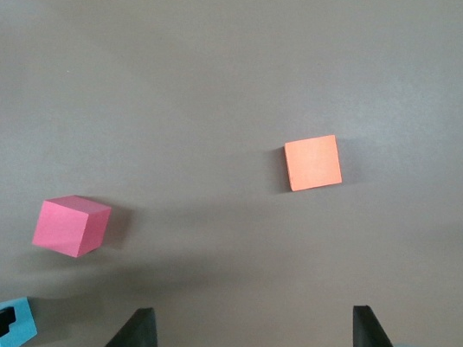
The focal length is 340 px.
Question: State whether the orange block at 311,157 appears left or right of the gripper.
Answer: Should be right.

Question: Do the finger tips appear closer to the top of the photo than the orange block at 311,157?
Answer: No.

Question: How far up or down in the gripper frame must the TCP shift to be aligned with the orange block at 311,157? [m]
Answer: Move 0.069 m up.

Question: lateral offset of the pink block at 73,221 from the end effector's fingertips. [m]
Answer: 0.243 m to the left, approximately.

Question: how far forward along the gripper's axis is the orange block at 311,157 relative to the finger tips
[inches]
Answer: 9.9 in more.

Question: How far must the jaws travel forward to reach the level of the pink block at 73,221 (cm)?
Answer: Close to 25.4 cm.

